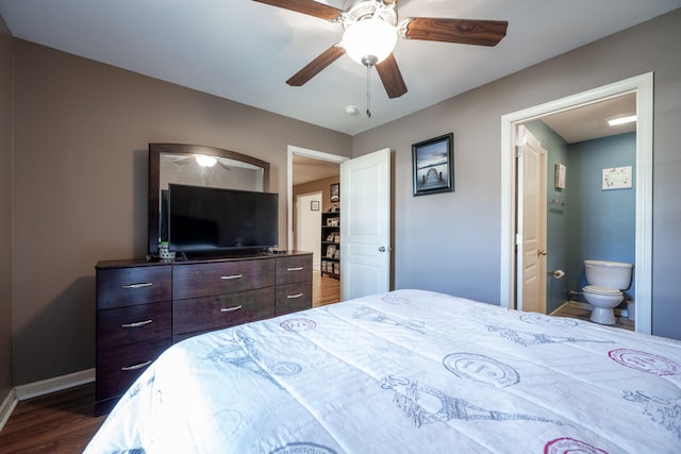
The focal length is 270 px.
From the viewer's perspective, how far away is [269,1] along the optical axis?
46.9 inches

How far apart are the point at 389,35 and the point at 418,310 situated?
134 cm

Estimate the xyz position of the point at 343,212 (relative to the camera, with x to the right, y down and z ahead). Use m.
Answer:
(0.04, -0.20, 3.67)

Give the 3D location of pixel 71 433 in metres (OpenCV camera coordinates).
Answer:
(-1.53, 1.17, 1.54)

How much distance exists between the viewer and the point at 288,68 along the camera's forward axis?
85.8 inches

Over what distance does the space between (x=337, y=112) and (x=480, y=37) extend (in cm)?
183

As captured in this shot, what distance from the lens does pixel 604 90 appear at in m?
1.84

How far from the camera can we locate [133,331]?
1.77m

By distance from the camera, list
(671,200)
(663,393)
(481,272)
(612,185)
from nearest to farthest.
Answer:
1. (663,393)
2. (671,200)
3. (481,272)
4. (612,185)

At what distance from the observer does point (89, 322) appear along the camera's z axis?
2057mm

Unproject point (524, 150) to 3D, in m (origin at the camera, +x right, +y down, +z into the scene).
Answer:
(1.61, -0.67, 2.37)

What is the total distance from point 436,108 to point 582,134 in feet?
7.62

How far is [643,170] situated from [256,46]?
266cm

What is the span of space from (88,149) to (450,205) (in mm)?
3119

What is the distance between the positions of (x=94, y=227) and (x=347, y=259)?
8.29ft

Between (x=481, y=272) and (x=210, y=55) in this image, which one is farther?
(x=481, y=272)

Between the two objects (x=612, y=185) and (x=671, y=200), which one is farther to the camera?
(x=612, y=185)

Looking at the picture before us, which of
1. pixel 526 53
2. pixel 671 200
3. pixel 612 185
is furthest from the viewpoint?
pixel 612 185

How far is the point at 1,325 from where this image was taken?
1.68 m

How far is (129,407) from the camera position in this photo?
898 millimetres

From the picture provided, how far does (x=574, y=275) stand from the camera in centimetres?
393

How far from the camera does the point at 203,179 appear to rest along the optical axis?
2.48 metres

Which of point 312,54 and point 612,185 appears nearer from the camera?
point 312,54
